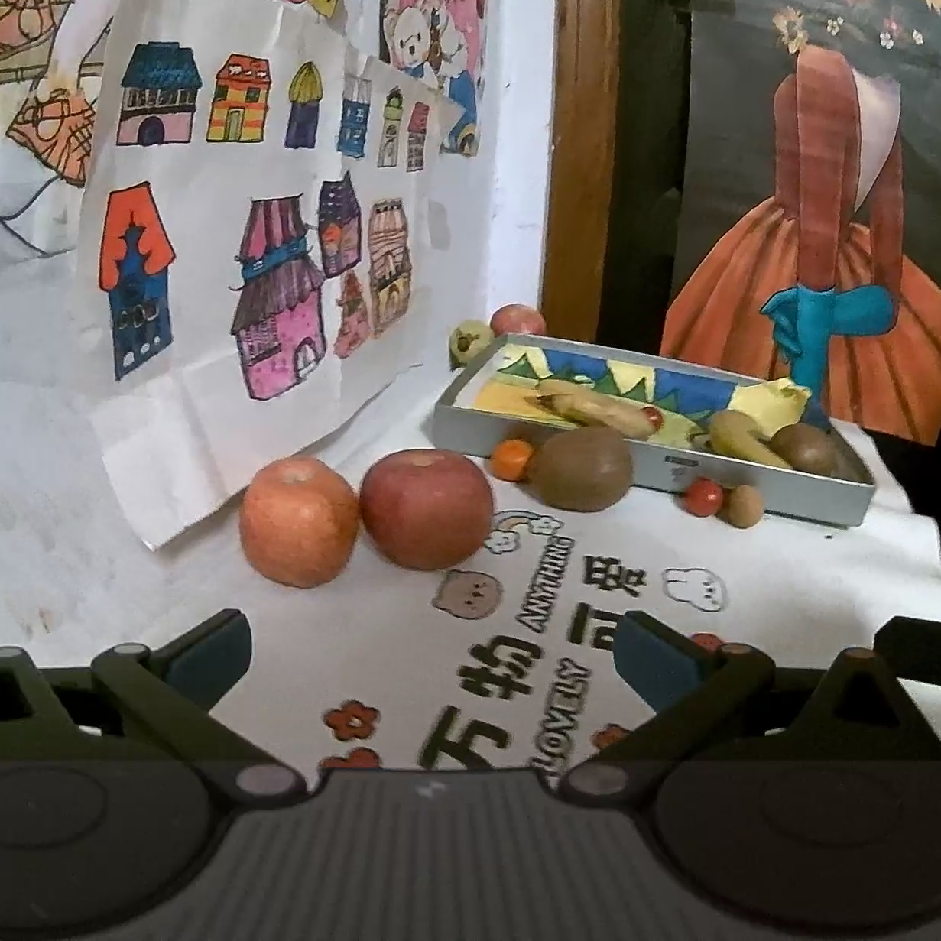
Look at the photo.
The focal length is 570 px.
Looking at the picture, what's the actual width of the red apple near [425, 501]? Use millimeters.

Looks like 68 millimeters.

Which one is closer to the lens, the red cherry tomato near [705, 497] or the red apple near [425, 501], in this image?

The red apple is nearer the lens.

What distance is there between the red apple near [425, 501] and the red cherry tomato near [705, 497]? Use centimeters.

I get 20.4 centimeters.

